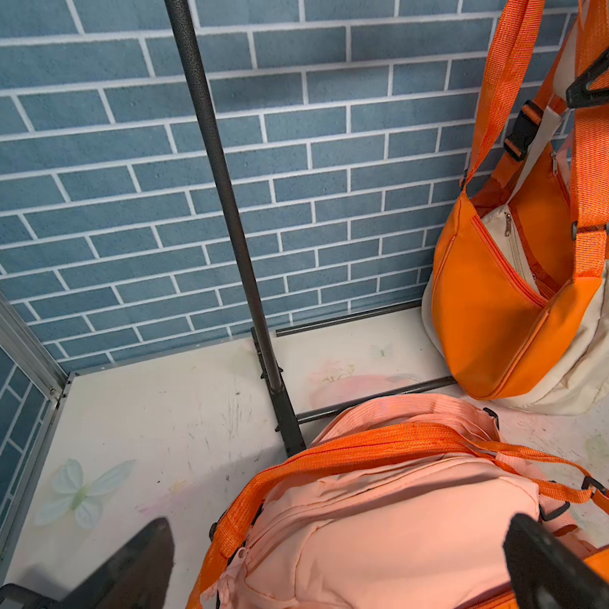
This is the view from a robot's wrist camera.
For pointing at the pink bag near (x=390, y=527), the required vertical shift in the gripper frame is down.
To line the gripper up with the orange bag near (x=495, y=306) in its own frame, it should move 8 in to the right and 4 in down.
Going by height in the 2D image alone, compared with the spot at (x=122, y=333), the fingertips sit lower.
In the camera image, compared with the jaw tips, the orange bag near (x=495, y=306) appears higher.
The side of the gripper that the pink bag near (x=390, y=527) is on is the right.
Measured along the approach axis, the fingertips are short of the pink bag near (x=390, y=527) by 4 in.
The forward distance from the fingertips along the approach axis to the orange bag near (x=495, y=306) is 14 in.
